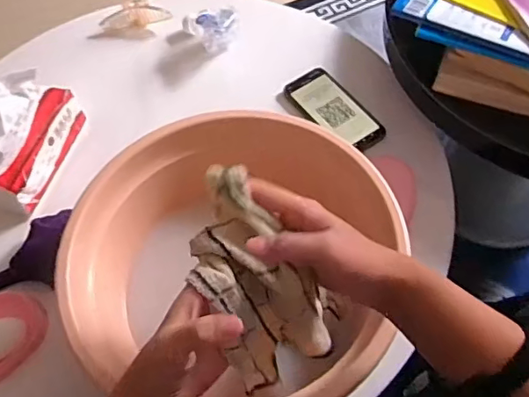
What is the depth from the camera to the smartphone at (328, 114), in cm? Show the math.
Opposite edges: (298, 78), (371, 147)
Physical size parallel to the image plane ≈ 15.4 cm
Size in pixels = √((371 - 298)² + (147 - 78)²) = 100 px
Focal length ≈ 540 px
Distance from the camera = focal length · physical size / size in pixels = 540 · 15.4 / 100 = 83.2 cm
